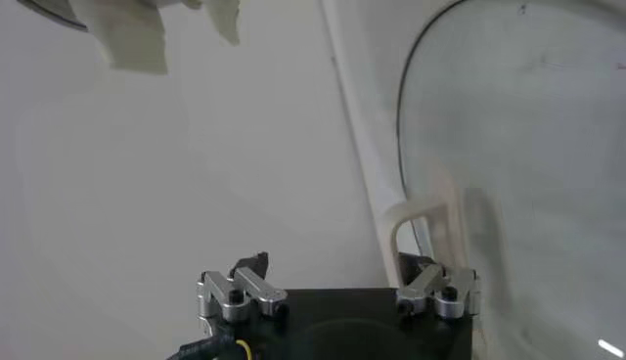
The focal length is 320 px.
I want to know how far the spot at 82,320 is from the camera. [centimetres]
58.6 centimetres

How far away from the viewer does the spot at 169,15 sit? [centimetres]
47.3 centimetres

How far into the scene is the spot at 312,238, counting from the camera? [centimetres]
59.8 centimetres

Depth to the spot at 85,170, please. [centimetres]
51.7 centimetres

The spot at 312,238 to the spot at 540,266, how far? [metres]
0.454 metres

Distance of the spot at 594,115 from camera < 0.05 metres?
no

